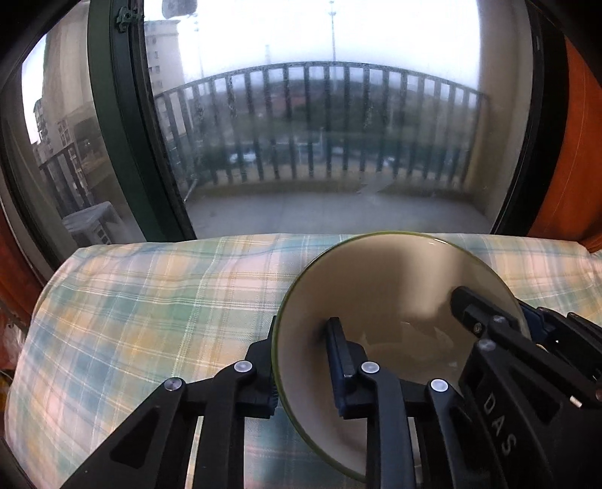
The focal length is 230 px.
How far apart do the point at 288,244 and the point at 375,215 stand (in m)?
0.28

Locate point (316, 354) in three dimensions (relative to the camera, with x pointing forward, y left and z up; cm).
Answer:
(11.0, -0.7, -4.7)

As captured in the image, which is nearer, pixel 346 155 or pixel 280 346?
pixel 280 346

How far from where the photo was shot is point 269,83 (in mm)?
267

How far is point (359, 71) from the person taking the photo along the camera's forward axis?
0.24 m

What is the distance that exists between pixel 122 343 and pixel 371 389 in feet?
0.66

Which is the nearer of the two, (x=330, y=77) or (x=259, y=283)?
(x=259, y=283)

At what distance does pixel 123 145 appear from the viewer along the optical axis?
255 mm

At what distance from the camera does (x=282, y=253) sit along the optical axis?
0.21m

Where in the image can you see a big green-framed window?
[125,124]

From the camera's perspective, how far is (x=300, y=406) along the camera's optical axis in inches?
2.99

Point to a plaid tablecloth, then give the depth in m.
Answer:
(151, 301), 0.180 m

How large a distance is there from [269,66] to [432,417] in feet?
1.31

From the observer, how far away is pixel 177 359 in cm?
14.3

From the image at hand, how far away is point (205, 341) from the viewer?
0.15 m

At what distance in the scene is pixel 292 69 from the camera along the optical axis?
0.817ft

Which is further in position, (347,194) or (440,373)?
(347,194)

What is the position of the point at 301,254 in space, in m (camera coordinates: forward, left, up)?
(0.209, 0.002, 0.008)

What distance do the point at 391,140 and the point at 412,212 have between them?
6.32 inches
